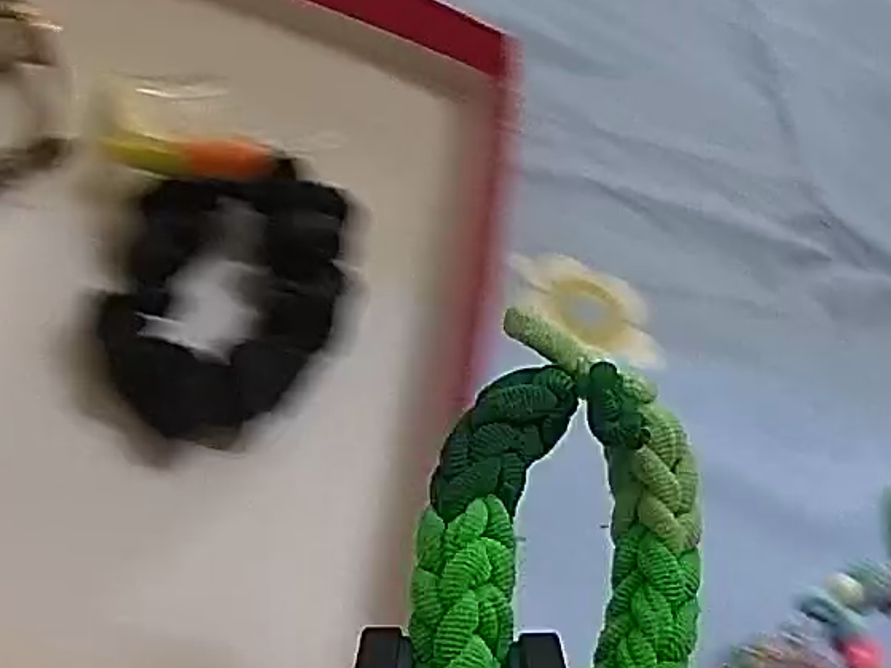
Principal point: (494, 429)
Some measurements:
Operator: Tell me the x, y and z of the black scrunchie as seen from the camera, in centimetres, with x right, y down, z forward.
Robot: (-5.8, -0.4, 20.7)
